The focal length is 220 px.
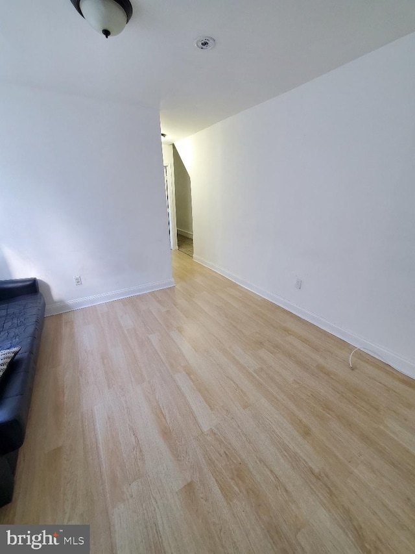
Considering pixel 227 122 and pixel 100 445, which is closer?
pixel 100 445

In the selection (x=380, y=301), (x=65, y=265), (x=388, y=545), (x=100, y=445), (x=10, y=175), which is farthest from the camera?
(x=65, y=265)

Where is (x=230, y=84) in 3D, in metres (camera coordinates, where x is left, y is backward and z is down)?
(-0.21, -2.03, -1.77)

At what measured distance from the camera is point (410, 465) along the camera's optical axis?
114cm

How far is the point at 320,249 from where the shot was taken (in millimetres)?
2193

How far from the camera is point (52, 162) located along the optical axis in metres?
2.30

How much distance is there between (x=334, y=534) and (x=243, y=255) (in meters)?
2.72

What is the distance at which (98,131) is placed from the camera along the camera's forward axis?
2432 mm

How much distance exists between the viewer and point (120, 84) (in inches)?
79.4

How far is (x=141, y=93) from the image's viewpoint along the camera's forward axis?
7.28ft

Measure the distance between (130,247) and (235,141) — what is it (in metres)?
1.99

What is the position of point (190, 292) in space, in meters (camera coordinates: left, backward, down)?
(0.25, -3.18, 0.22)

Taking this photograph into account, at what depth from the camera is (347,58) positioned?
1655 mm

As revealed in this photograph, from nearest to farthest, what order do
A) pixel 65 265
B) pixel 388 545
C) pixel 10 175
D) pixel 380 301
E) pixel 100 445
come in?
pixel 388 545 → pixel 100 445 → pixel 380 301 → pixel 10 175 → pixel 65 265

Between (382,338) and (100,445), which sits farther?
(382,338)

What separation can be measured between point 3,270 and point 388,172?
3645 millimetres

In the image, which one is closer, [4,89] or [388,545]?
[388,545]

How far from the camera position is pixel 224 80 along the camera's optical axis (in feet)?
6.46

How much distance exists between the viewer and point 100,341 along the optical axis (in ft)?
7.04

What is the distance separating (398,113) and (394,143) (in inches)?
7.1

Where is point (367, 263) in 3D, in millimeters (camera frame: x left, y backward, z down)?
(-1339, -1847, -114)

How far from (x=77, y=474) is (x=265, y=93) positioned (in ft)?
10.8

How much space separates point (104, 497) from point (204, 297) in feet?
7.08
